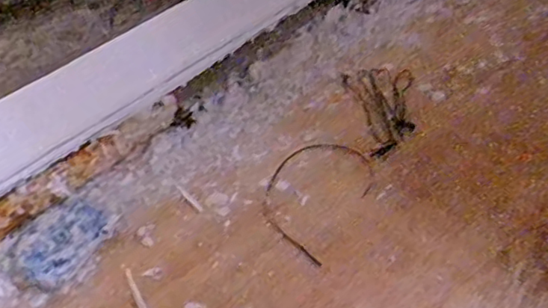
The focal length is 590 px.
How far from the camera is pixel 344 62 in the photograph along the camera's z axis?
739mm

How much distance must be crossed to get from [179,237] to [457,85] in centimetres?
37.7

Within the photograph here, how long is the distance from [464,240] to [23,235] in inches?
15.84

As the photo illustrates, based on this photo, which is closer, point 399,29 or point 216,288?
point 216,288

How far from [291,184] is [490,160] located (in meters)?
0.206

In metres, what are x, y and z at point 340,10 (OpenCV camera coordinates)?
(0.095, -0.206, 0.829)

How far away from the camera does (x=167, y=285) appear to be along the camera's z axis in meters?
0.521

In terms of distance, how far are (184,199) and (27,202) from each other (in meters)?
0.144

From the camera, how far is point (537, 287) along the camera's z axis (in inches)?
18.97

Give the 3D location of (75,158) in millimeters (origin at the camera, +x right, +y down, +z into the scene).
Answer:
(-195, 4, 591)

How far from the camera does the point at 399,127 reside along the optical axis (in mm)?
653

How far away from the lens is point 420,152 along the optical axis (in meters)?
0.616

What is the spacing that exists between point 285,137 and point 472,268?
24.4cm

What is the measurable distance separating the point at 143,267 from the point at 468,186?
318mm

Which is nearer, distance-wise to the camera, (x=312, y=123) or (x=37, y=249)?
(x=37, y=249)

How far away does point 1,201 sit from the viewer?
1.804 ft

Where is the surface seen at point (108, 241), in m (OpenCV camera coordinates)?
(-0.154, 0.081, 0.560)

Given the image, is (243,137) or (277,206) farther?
(243,137)

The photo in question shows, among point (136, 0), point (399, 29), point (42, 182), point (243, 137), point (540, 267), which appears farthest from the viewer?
point (136, 0)

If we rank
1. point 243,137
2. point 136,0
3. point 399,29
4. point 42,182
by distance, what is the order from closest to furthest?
1. point 42,182
2. point 243,137
3. point 399,29
4. point 136,0

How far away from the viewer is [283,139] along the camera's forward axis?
0.644m

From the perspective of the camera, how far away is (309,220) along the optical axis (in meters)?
0.561

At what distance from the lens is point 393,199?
580 mm
